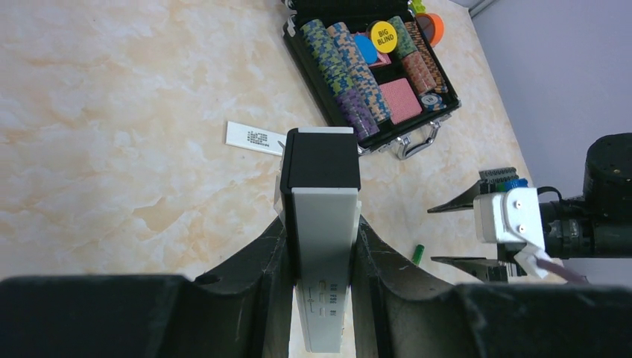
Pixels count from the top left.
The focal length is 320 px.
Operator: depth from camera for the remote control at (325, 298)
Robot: about 0.135 m
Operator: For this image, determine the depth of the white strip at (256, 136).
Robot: about 0.376 m
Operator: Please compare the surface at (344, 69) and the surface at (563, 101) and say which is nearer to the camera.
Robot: the surface at (344, 69)
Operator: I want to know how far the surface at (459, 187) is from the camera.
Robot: about 0.573 m
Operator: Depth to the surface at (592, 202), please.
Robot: about 0.287 m
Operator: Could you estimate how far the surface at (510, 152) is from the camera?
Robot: about 0.725 m
